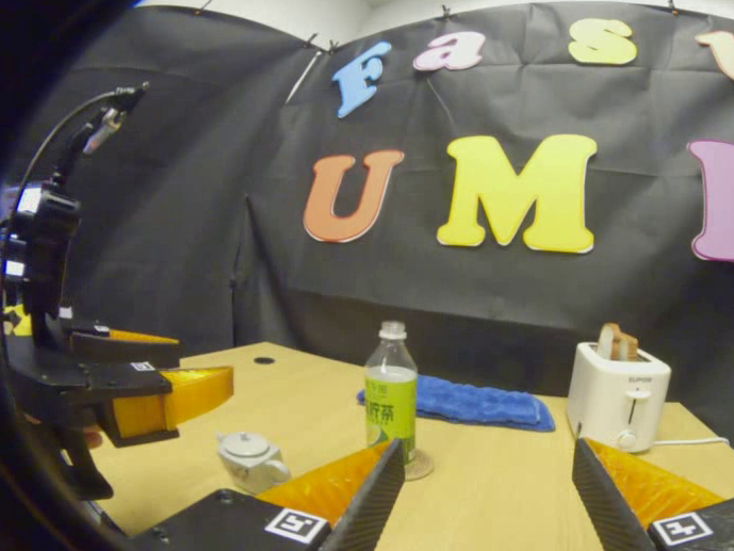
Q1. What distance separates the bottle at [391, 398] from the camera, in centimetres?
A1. 36.1 centimetres

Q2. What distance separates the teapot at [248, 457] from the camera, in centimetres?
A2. 30.6 centimetres

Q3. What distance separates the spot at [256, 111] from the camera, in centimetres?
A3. 123.8 centimetres

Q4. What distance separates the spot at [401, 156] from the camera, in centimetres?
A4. 92.8 centimetres

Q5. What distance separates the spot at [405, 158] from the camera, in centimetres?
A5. 91.7 centimetres

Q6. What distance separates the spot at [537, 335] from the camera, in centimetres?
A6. 63.8 centimetres

